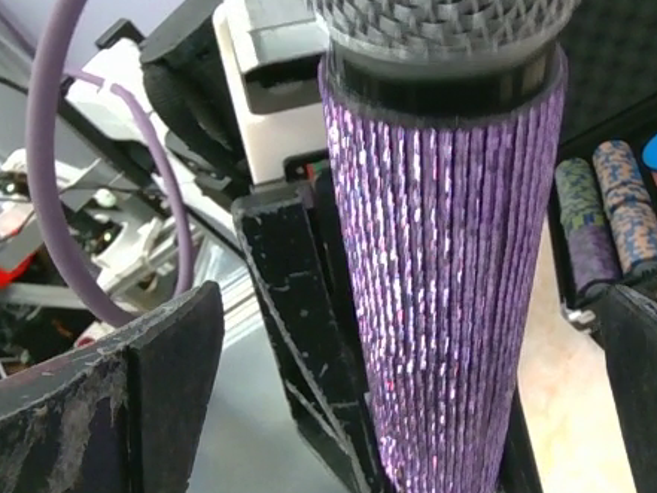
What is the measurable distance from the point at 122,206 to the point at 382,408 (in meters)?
1.458

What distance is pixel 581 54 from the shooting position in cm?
61.2

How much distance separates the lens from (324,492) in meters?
0.649

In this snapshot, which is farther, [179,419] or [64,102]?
[64,102]

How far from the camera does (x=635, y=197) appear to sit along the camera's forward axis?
0.532m

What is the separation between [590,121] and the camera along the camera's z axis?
2.087 feet

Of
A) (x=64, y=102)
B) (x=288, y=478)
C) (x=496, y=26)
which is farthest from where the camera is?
(x=288, y=478)

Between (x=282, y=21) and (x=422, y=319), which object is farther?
(x=282, y=21)

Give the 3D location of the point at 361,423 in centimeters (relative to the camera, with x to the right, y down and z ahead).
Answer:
(1.1, 5.3, 19.7)

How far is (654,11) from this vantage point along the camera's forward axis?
56.9cm

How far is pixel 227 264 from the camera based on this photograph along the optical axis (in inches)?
47.56

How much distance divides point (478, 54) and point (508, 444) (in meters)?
0.147

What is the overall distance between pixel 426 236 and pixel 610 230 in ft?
1.610

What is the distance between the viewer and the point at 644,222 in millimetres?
507

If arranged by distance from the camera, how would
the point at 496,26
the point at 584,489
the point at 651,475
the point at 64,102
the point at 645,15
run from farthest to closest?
1. the point at 645,15
2. the point at 64,102
3. the point at 584,489
4. the point at 651,475
5. the point at 496,26

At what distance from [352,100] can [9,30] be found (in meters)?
0.802

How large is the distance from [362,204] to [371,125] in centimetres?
1.9

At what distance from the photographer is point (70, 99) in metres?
0.499

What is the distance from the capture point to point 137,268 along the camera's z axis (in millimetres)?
1479

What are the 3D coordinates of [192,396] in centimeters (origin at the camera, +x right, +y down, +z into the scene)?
(-2.6, 2.9, 13.4)

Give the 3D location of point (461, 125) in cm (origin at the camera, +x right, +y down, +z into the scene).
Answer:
(1.9, -1.7, 9.0)
